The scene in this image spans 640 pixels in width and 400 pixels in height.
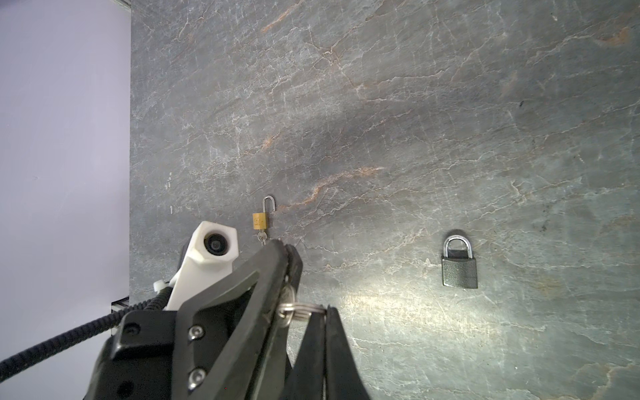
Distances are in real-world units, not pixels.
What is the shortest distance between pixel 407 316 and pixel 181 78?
55.5 centimetres

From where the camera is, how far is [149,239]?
1.644ft

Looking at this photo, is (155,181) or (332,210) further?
(155,181)

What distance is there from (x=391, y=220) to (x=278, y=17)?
33.2cm

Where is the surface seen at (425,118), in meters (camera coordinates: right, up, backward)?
(0.116, 0.079, -0.257)

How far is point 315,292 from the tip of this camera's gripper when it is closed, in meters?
0.24

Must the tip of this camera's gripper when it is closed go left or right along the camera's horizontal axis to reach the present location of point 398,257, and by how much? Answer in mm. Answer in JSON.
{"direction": "right", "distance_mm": 91}

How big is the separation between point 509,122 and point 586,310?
0.572 feet

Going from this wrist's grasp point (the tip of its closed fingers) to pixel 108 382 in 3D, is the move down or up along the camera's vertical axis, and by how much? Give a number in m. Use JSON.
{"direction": "down", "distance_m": 0.029}

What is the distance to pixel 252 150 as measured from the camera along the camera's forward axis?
370 millimetres

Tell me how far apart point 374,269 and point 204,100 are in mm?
408

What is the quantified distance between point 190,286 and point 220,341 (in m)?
0.07

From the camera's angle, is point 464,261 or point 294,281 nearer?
point 294,281

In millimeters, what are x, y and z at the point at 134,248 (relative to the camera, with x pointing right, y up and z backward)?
(-448, -125, -529)

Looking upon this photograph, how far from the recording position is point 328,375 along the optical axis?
2.48 inches

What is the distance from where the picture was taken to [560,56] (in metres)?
0.21

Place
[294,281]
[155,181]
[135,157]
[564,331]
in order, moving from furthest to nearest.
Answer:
1. [135,157]
2. [155,181]
3. [564,331]
4. [294,281]

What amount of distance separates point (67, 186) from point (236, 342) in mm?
644

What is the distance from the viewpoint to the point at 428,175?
25.6 cm

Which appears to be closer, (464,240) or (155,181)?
(464,240)

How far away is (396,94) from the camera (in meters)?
0.27

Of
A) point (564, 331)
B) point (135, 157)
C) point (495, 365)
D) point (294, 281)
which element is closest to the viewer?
point (294, 281)

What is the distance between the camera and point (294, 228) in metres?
0.33

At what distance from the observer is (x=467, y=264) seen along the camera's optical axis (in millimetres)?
230

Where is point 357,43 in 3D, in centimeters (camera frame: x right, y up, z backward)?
(4.4, 18.2, -29.2)

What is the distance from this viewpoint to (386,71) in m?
0.28

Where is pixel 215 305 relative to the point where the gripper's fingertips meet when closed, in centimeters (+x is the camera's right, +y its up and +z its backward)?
(-5.8, -0.7, -2.8)
